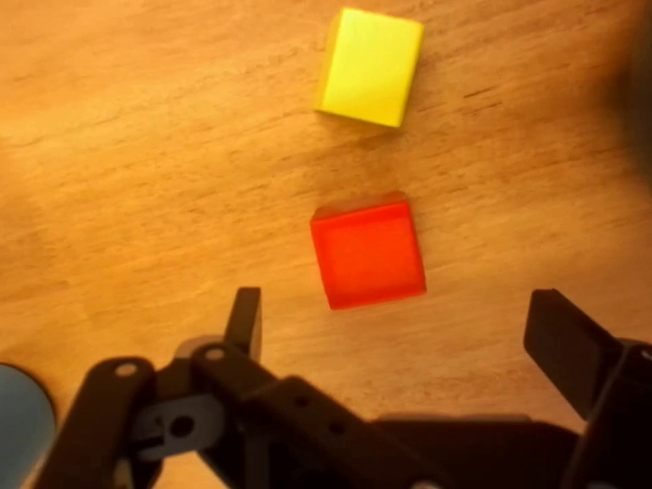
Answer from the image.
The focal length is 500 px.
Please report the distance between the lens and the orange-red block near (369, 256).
Close to 7.2 inches.
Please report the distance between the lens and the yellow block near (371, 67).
Close to 6.7 inches.
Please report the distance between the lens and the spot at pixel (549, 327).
Close to 5.9 inches.
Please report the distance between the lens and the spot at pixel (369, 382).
Close to 9.0 inches.
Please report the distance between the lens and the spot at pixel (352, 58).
Close to 6.7 inches.
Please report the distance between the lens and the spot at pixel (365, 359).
Close to 8.9 inches.
